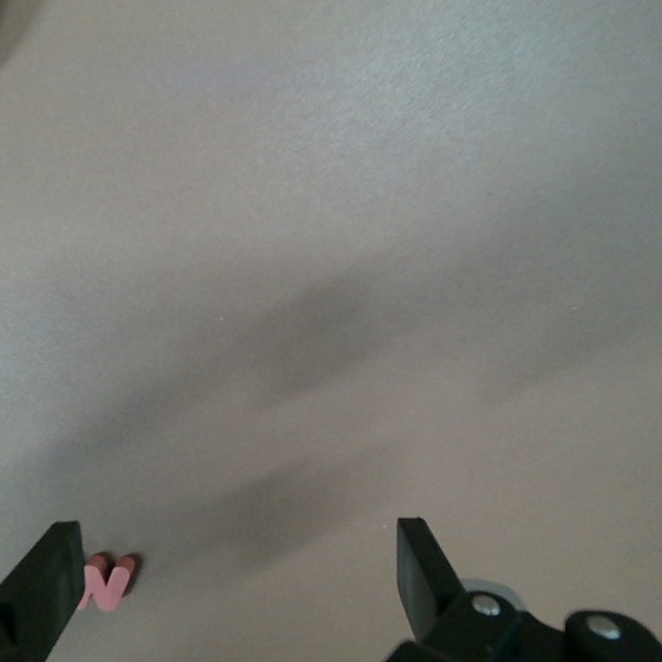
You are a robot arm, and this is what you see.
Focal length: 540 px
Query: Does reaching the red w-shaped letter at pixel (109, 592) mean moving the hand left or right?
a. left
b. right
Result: a.
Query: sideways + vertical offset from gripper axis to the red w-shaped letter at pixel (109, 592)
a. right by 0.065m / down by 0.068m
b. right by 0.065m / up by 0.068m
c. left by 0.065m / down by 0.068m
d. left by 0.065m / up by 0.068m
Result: c.
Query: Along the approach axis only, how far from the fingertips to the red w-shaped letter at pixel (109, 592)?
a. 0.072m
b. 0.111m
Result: a.
